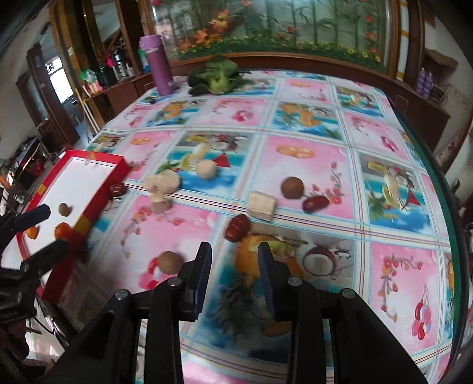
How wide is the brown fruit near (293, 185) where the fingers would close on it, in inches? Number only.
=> 1.0
